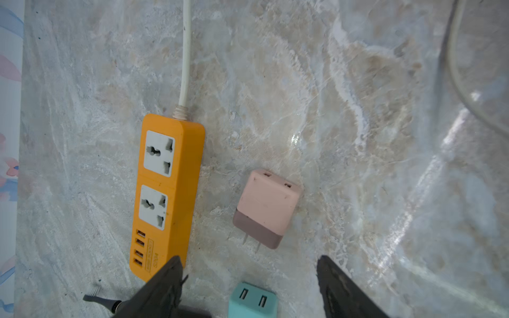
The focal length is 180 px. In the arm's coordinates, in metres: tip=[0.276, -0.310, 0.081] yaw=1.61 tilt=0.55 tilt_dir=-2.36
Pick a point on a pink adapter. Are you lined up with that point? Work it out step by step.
Pink adapter: pixel (266, 209)
Spot straight below the gripper: (271, 231)
Gap right in the picture ≈ -0.004 m
Gap up in the picture ≈ 0.015 m
Picture right, in the arm's axes = (cos(yaw), sin(yaw)) = (cos(1.61), sin(1.61)) = (-0.039, 0.999)
Picture up, in the arm's axes = (-sin(yaw), cos(yaw)) = (-0.999, -0.039)
Move = gap right × picture right + gap up × picture up = -0.004 × (-0.039, 0.999) + 0.015 × (-0.999, -0.039) = (-0.015, -0.005) m
Target = tip + move = (0.276, -0.310) + (-0.015, -0.005) = (0.261, -0.315) m
Distance to move = √((-0.015)² + (-0.005)²) = 0.016 m
Lined up (within 0.02 m)? 0.016 < 0.02, so yes
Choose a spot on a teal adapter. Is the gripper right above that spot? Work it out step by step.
Teal adapter: pixel (251, 302)
Spot straight below the gripper: (271, 231)
Gap right in the picture ≈ -0.019 m
Gap up in the picture ≈ -0.066 m
Picture right, in the arm's axes = (cos(yaw), sin(yaw)) = (cos(1.61), sin(1.61)) = (-0.039, 0.999)
Picture up, in the arm's axes = (-sin(yaw), cos(yaw)) = (-0.999, -0.039)
Move = gap right × picture right + gap up × picture up = -0.019 × (-0.039, 0.999) + (-0.066) × (-0.999, -0.039) = (0.067, -0.016) m
Target = tip + move = (0.276, -0.310) + (0.067, -0.016) = (0.343, -0.326) m
Distance to move = √(0.067² + (-0.016)²) = 0.069 m
Lined up (within 0.02 m)? 0.069 ≥ 0.02, so no
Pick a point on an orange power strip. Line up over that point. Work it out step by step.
Orange power strip: pixel (168, 192)
Spot straight below the gripper: (271, 231)
Gap right in the picture ≈ -0.094 m
Gap up in the picture ≈ 0.020 m
Picture right, in the arm's axes = (cos(yaw), sin(yaw)) = (cos(1.61), sin(1.61)) = (-0.039, 0.999)
Picture up, in the arm's axes = (-sin(yaw), cos(yaw)) = (-0.999, -0.039)
Move = gap right × picture right + gap up × picture up = -0.094 × (-0.039, 0.999) + 0.020 × (-0.999, -0.039) = (-0.016, -0.095) m
Target = tip + move = (0.276, -0.310) + (-0.016, -0.095) = (0.260, -0.405) m
Distance to move = √((-0.016)² + (-0.095)²) = 0.096 m
Already lined up (within 0.02 m)? 0.096 ≥ 0.02, so no
